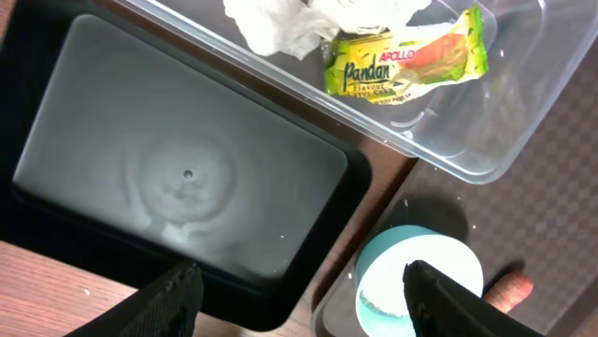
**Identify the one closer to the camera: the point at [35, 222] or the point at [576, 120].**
The point at [35, 222].

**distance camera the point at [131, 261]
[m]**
0.266 m.

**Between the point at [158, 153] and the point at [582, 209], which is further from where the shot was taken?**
The point at [582, 209].

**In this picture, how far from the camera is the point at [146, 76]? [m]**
0.244 m.

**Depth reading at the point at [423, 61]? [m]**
0.249 m.

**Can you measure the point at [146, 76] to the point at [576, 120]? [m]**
0.404 m.

